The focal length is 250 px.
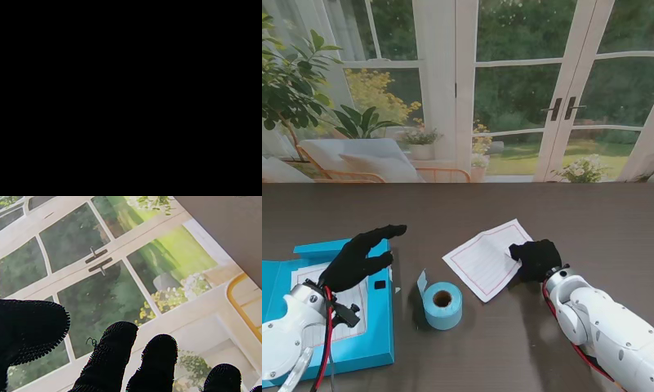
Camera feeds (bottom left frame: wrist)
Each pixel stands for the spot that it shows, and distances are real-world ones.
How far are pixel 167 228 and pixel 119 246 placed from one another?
0.450 ft

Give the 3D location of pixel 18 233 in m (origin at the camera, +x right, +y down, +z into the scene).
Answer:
(-0.404, -0.219, 0.875)

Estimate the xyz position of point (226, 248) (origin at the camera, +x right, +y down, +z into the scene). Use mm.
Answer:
(221, -106, 585)

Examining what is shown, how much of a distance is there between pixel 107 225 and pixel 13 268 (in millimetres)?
331

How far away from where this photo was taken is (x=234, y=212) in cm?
44.7

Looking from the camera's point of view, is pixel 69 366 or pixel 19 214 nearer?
pixel 69 366

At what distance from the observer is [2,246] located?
0.857 m

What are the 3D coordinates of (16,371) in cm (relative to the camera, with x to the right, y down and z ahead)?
(-26.5, 17.9, 58.0)

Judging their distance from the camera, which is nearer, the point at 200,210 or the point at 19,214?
the point at 200,210

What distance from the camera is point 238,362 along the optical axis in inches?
18.71

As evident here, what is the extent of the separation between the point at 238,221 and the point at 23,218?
2.511 ft

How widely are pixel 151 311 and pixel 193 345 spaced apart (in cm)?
11.4

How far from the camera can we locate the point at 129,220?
72.3 cm

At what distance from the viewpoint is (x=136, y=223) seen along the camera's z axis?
0.709 meters

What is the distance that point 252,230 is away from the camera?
0.424m

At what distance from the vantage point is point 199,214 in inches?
24.12

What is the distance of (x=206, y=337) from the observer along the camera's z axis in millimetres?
507

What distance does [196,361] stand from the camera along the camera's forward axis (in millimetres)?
488

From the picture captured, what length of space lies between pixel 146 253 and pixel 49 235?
35.9cm

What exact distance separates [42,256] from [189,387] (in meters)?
0.561

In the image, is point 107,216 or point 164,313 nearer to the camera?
point 164,313
